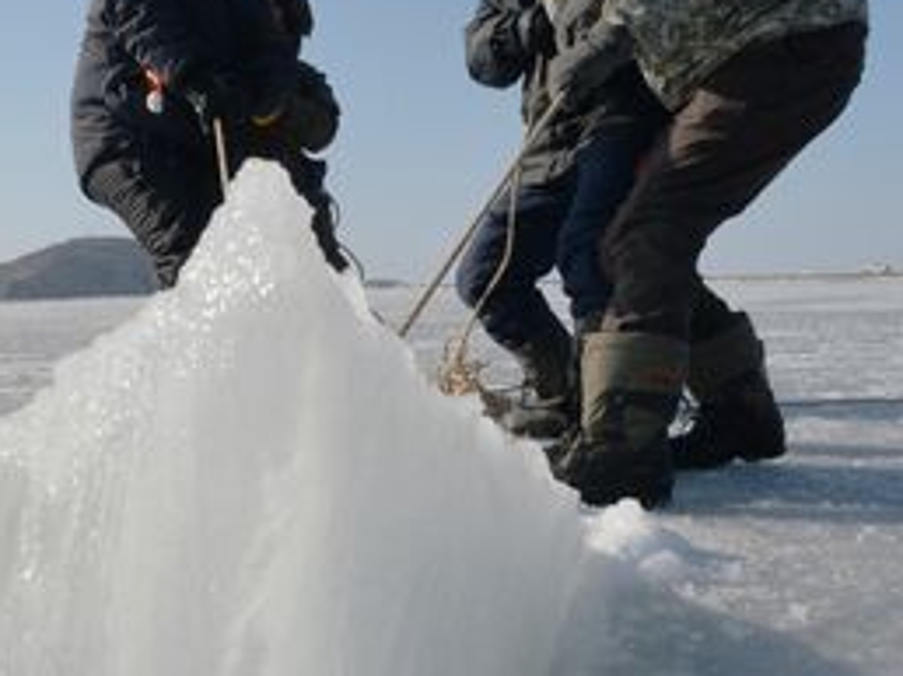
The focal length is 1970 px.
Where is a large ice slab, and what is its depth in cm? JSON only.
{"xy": [218, 586], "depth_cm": 206.1}
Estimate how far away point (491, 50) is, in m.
4.678
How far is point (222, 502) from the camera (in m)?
2.073
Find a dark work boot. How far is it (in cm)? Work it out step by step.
Position in the image: (624, 418)
Endpoints: (610, 502), (642, 334)
Apparent size = √((642 - 610)² + (502 - 334)²) = 171 px
Real size ≈ 33.4 cm
Depth = focal length × real size / apparent size = 1970 × 33.4 / 171 = 384.8 cm
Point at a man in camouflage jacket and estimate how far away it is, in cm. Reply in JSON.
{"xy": [701, 36], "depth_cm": 378.3}
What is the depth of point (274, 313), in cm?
207.7
